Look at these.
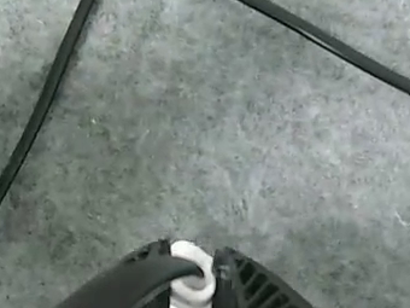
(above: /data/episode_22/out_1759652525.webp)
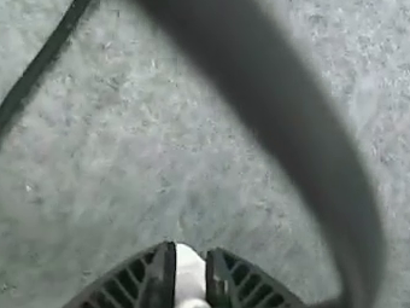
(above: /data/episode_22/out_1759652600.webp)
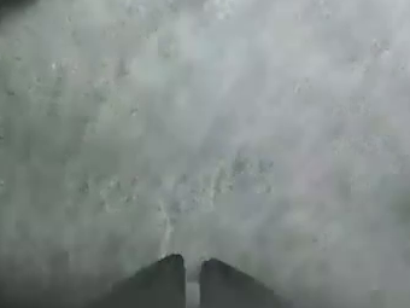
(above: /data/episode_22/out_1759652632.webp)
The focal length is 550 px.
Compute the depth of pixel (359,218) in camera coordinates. ~6.2 in.
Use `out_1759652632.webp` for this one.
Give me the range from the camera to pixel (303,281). ~6.2 in.
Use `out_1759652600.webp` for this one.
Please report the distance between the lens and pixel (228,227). ~7.7 in.
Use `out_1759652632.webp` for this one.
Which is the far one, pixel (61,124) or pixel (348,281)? Pixel (348,281).
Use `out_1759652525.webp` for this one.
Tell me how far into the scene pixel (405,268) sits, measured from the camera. ~7.1 in.
